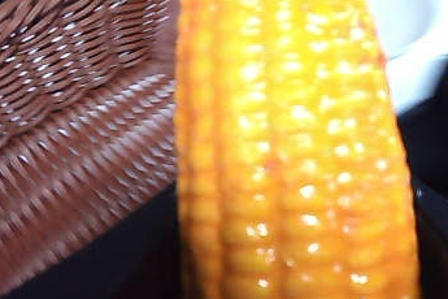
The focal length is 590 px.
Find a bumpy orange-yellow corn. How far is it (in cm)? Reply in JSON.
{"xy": [300, 237], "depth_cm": 9.3}
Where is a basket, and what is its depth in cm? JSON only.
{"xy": [22, 131], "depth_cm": 36.6}
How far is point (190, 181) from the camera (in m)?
0.100
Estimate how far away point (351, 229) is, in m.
0.095
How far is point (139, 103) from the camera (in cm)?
40.9
